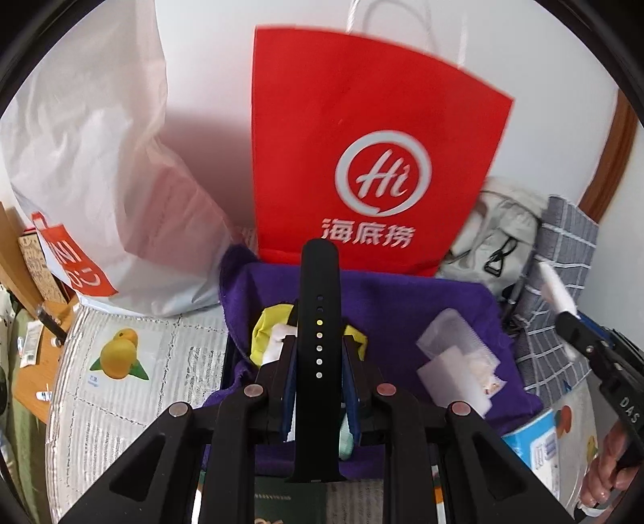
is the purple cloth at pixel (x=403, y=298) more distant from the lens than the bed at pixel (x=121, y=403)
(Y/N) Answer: Y
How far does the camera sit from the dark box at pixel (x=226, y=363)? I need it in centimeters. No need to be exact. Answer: roughly 20 cm
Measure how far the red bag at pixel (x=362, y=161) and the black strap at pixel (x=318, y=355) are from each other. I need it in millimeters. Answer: roughly 156 mm
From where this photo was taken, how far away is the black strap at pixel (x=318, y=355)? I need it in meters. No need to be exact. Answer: roughly 0.11 m
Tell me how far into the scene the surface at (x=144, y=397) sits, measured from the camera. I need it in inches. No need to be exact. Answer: roughly 7 in
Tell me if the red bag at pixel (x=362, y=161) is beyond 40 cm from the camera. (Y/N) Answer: N
